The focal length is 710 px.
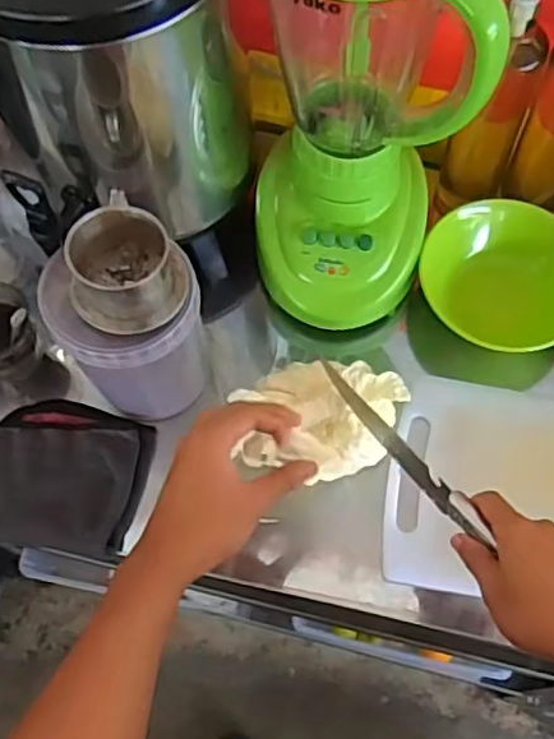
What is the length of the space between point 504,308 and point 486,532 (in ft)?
0.89

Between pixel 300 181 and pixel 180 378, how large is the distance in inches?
8.65

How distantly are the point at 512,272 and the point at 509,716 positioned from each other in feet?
3.10

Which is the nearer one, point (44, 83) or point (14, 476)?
point (44, 83)

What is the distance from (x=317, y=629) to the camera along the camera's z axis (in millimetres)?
1137

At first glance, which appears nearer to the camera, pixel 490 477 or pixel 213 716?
pixel 490 477

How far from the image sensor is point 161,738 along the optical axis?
1.23m

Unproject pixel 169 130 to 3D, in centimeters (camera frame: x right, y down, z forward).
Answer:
(-9.2, -20.6, 64.3)

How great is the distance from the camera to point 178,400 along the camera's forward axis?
0.70m

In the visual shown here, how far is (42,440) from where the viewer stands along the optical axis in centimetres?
68.2

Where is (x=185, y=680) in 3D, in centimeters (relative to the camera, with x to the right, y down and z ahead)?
(-16.6, 57.3, 129.0)

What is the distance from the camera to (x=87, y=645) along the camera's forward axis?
0.44 meters

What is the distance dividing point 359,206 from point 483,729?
1.04m

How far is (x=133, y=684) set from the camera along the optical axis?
1.427 feet

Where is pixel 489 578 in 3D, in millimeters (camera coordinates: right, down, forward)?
(150, 148, 479)

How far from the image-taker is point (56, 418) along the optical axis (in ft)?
2.27

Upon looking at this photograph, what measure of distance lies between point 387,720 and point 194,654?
37.9cm

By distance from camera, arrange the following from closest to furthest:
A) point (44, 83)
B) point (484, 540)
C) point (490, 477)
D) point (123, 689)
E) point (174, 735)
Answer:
point (123, 689), point (484, 540), point (44, 83), point (490, 477), point (174, 735)

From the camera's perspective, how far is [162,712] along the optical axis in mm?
1258

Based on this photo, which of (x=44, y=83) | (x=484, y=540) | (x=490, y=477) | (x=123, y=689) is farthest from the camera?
(x=490, y=477)

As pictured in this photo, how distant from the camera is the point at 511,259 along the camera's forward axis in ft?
2.26

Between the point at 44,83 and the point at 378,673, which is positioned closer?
the point at 44,83

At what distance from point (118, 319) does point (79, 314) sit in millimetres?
30
